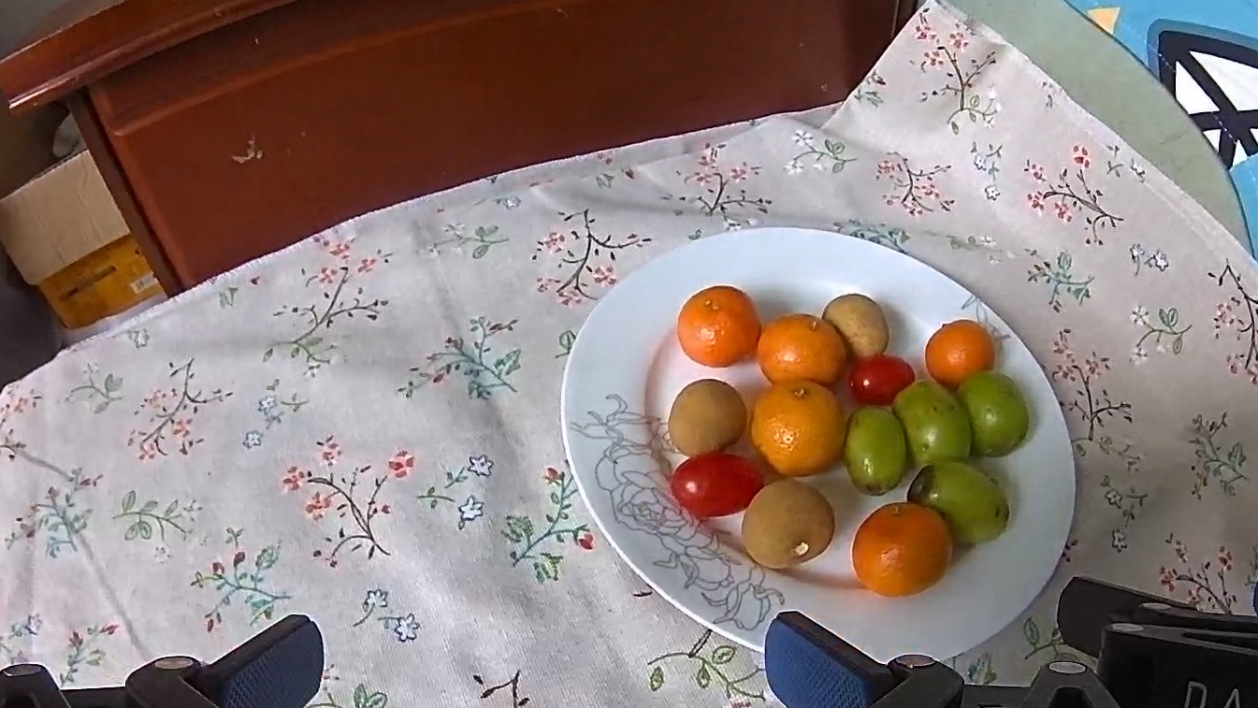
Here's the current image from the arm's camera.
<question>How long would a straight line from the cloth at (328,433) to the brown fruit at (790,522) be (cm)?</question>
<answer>18.0</answer>
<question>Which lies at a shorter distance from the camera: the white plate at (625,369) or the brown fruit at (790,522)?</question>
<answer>brown fruit</answer>
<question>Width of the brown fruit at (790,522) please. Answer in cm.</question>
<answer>3.0</answer>
